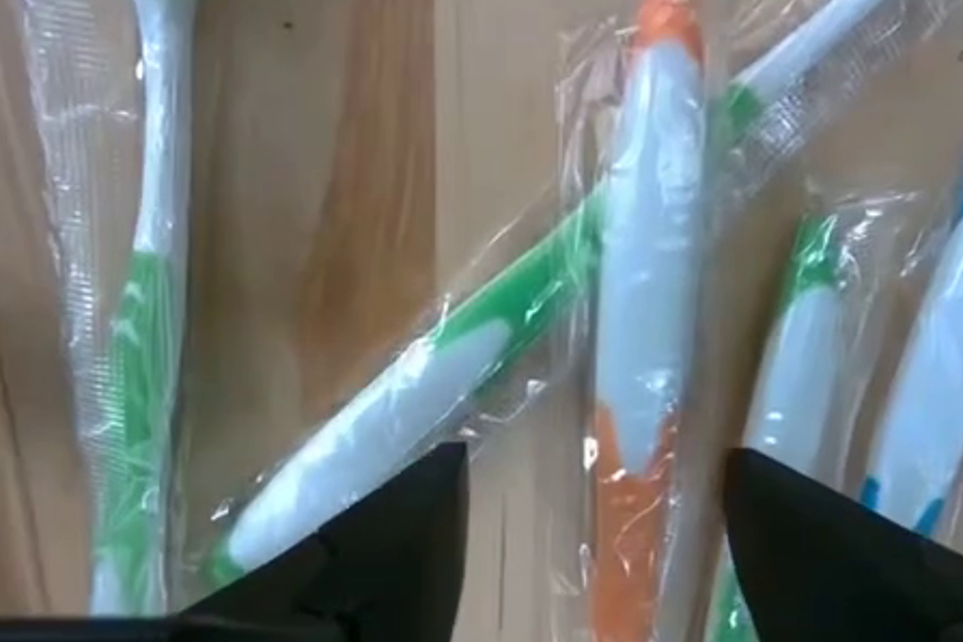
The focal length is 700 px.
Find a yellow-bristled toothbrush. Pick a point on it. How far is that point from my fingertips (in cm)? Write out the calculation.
Where the fingertips would meet: at (608, 490), depth ≈ 11.0 cm
Yellow-bristled toothbrush: at (656, 235), depth ≈ 9.8 cm
Forward = object depth − fingertip depth = 9.8 − 11.0 = -1.2 cm
Right of the fingertips ≈ 0.6 cm
Down from the fingertips ≈ -3.8 cm
Total distance = √(forward² + right² + down²) = √((-1.2)² + 0.6² + (-3.8)²) = 4.0 cm
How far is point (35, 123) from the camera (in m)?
0.100
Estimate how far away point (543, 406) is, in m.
0.121
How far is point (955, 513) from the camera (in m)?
0.134
